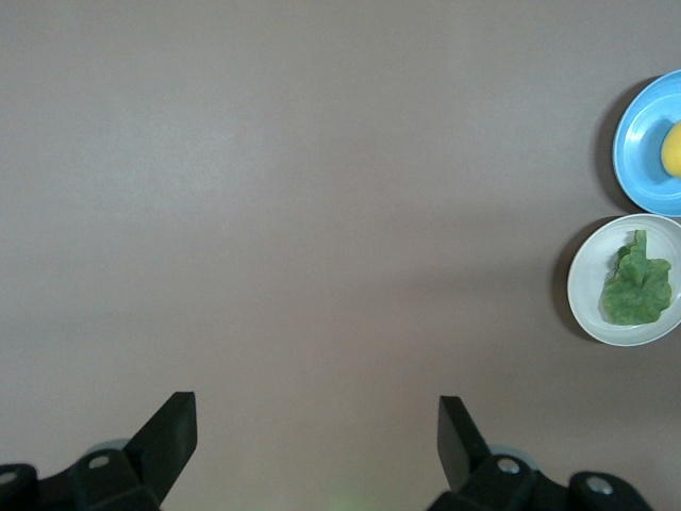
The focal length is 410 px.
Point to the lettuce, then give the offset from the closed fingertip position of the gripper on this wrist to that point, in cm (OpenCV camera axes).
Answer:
(636, 284), offset (44.3, -2.6, 44.0)

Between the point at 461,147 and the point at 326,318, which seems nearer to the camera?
the point at 461,147

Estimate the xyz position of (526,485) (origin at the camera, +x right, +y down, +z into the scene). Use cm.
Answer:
(4.3, 5.4, 9.7)

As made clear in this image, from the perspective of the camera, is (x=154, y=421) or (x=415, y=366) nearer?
(x=154, y=421)

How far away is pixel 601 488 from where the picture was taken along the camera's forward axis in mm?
94

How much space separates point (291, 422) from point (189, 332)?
0.211 meters

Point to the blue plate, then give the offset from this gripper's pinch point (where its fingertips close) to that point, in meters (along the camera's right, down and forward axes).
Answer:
(638,160), offset (0.431, -0.205, 0.418)

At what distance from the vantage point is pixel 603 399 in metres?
0.657

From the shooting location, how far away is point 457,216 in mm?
598

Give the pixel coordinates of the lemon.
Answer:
[673, 148]

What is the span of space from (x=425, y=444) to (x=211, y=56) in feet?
2.166

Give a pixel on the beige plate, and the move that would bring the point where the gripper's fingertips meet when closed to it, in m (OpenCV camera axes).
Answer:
[591, 310], offset (0.384, 0.014, 0.455)

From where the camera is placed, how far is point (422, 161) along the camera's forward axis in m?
0.583

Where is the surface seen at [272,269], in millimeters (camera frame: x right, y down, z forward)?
(-104, 14, 607)

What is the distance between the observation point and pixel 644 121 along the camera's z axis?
572mm

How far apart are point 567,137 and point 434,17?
0.250m

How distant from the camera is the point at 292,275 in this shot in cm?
60.9

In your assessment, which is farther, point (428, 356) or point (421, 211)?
point (428, 356)

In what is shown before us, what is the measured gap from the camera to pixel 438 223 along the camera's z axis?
600 millimetres

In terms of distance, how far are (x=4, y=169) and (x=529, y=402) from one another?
2.799 feet

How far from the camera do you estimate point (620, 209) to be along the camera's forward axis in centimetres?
60.3
